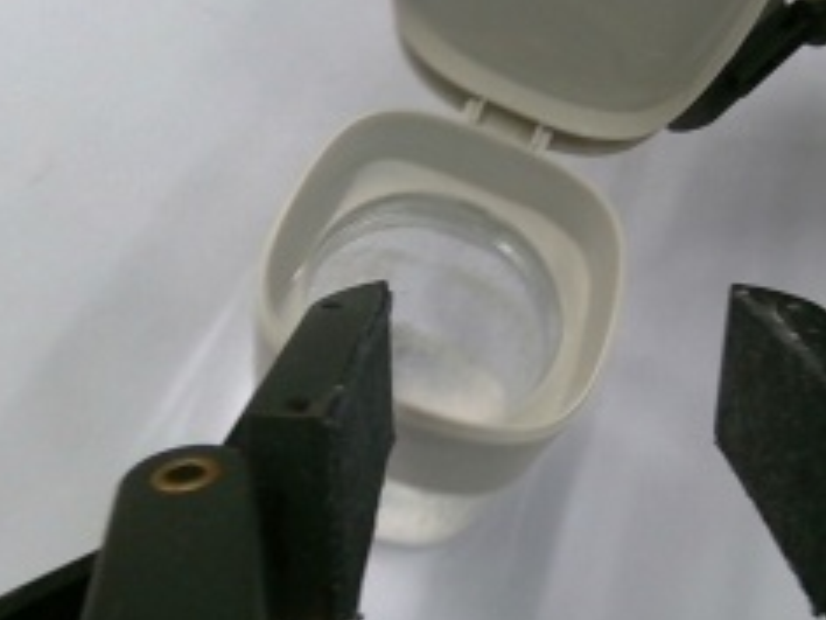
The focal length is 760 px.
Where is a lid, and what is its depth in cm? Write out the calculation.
Pixel: (579, 12)
Opposite edges: (400, 26), (750, 26)
Size in pixels = 750 - 400 = 350 px
Real size ≈ 7.6 cm
Depth = focal length · real size / size in pixels = 760 · 7.6 / 350 = 16.5 cm
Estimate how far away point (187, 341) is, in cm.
24.4
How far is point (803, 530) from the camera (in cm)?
8.4
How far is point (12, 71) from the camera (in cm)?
27.5
